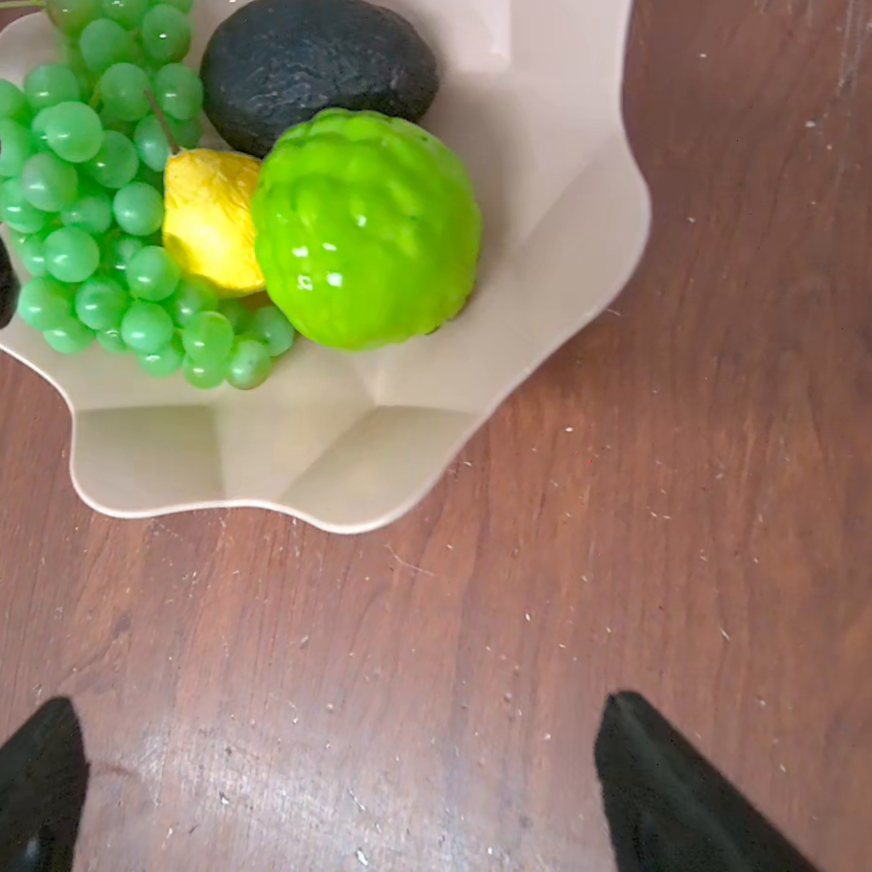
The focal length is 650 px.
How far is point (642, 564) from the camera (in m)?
0.219
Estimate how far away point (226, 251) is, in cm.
23.7
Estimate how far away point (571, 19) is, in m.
0.205
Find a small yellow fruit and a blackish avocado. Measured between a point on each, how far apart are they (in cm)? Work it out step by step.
Small yellow fruit: at (208, 231), depth ≈ 23.3 cm
Blackish avocado: at (304, 52), depth ≈ 22.4 cm
Gap in the image plane ≈ 6.7 cm
Depth gap = 23.3 − 22.4 = 0.9 cm
Distance = √(gap in the image plane² + depth gap²) = √(6.7² + 0.9²) = 6.8 cm
